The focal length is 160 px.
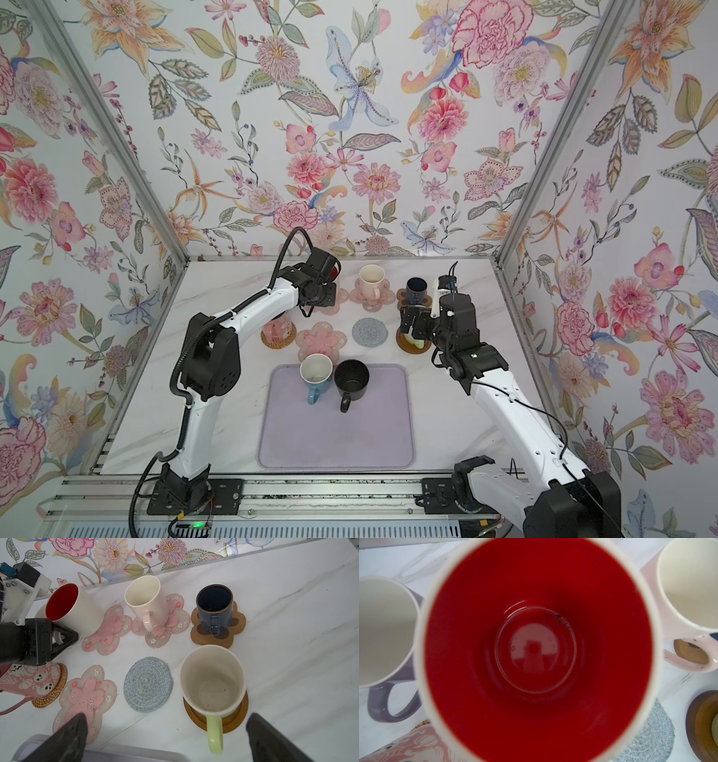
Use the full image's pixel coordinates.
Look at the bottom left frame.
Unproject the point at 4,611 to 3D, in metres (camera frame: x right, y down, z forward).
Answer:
(-0.260, -0.053, 0.214)

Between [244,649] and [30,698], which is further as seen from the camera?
[30,698]

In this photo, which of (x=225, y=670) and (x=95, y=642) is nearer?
(x=225, y=670)

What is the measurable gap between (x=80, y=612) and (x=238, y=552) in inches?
17.66

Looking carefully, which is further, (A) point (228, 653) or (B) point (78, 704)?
(B) point (78, 704)

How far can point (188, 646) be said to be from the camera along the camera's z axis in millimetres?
363

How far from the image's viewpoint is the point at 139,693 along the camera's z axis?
33.9cm

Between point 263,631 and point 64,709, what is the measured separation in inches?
18.16

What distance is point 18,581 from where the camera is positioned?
0.21 m

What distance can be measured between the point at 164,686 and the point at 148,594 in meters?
0.19

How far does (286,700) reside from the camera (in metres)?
0.29

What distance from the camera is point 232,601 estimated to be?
28.0 cm

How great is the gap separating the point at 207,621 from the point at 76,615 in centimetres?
24.5

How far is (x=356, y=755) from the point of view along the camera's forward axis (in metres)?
0.25

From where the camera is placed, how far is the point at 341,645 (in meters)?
0.30

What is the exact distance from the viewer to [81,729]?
9.1cm

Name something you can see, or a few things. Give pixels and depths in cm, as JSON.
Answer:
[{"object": "grey knitted coaster", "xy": [147, 684], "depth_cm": 34.2}, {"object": "paw coaster", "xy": [235, 628], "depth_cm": 34.7}, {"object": "light green cup", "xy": [213, 680], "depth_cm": 30.5}, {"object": "brown wooden disc", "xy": [238, 718], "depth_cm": 28.3}, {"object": "navy cup", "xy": [214, 603], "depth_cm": 33.5}, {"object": "pink flower coaster", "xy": [107, 633], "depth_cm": 43.2}]

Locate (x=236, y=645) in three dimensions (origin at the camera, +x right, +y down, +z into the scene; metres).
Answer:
(0.113, -0.011, 0.338)
